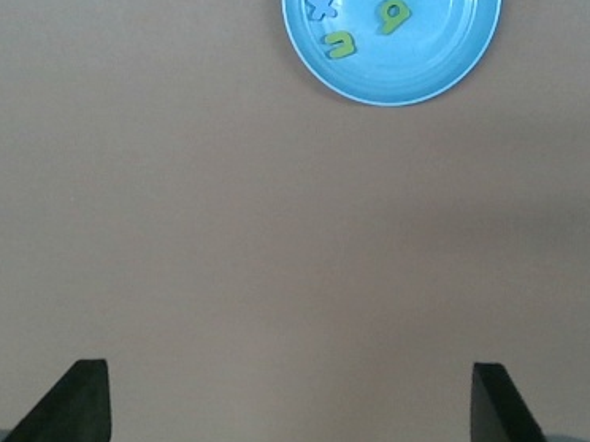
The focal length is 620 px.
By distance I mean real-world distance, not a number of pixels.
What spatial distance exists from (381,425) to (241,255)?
0.789 ft

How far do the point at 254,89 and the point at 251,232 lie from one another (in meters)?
0.144

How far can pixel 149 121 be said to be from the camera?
0.609 metres

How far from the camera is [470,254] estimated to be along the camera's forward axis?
0.623 m

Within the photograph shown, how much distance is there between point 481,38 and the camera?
21.53 inches

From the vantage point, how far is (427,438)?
682 mm

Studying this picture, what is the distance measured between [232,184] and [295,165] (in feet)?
0.219

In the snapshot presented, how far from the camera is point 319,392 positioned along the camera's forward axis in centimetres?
67.6

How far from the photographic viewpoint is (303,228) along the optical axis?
24.73 inches

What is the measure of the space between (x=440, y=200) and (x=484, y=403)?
19.15 inches

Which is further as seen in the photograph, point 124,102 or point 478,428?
point 124,102

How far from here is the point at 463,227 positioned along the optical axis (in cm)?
61.6

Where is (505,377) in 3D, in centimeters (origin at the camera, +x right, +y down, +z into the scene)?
(4.8, 3.6, 14.2)

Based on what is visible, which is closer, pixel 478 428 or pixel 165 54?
pixel 478 428

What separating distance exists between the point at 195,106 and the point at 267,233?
5.73 inches

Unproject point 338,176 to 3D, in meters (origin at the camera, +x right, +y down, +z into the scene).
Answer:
(0.044, -0.045, 0.611)

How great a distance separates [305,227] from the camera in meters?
0.627

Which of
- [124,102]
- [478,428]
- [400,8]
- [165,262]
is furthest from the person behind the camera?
[165,262]

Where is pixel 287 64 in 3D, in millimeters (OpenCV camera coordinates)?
(-7, -152, 585)

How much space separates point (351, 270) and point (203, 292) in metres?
0.155

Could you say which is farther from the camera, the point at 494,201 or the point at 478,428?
the point at 494,201

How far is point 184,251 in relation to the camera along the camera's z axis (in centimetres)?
64.3

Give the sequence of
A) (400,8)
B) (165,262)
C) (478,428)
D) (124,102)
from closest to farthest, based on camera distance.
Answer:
(478,428)
(400,8)
(124,102)
(165,262)
